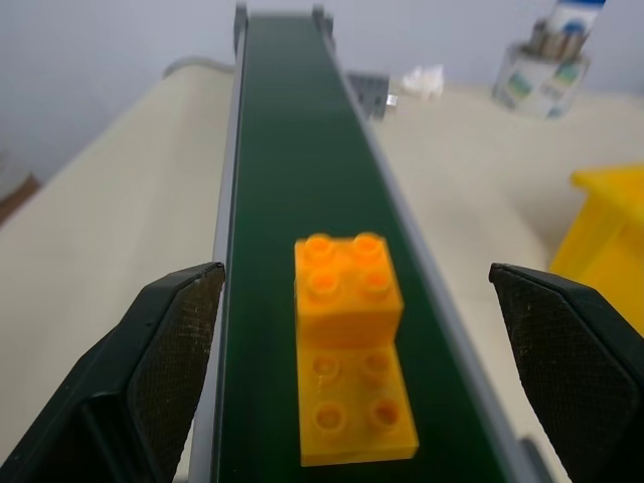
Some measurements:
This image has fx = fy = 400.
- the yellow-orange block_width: 2.9 centimeters
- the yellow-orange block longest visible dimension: 6.2 centimeters
